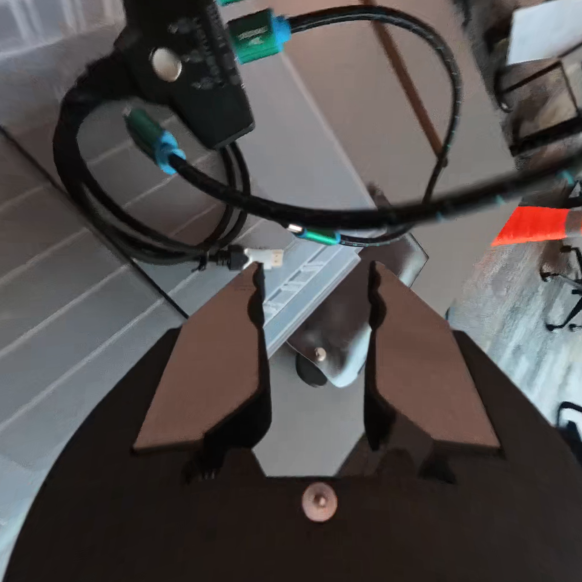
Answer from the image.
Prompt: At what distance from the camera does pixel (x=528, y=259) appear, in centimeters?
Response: 193.0

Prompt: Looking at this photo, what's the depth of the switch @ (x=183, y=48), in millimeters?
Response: 174

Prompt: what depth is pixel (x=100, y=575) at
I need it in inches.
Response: 1.8

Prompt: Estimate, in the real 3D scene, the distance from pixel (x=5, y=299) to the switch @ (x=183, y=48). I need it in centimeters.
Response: 18.8

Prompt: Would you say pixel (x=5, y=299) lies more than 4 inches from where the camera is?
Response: yep

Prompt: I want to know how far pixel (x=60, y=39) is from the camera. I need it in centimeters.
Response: 18.6

